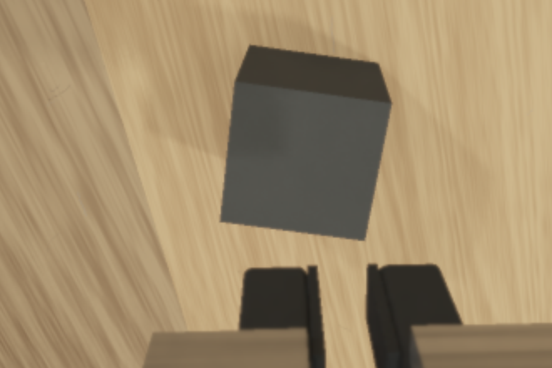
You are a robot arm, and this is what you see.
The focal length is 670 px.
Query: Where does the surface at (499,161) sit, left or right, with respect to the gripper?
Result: Right.
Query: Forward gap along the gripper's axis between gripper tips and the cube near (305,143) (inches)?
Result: 1.7 inches.
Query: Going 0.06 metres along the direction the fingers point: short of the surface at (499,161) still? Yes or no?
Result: Yes.
